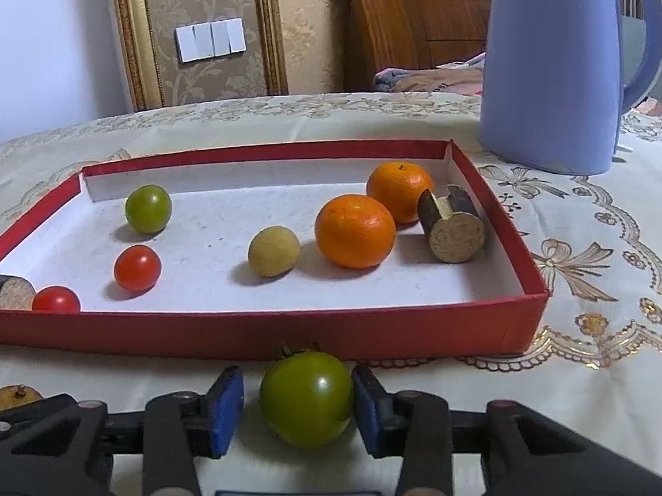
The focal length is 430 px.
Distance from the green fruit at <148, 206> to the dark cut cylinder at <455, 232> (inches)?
Approx. 7.8 in
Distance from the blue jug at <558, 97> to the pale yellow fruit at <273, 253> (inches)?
Approx. 11.5 in
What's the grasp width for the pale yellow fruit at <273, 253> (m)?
Approx. 0.029 m
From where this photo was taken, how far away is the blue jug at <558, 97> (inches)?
Approx. 12.0 in
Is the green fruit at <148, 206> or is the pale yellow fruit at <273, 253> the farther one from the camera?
The green fruit
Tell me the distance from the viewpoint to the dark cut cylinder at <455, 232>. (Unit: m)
Approx. 0.219 m
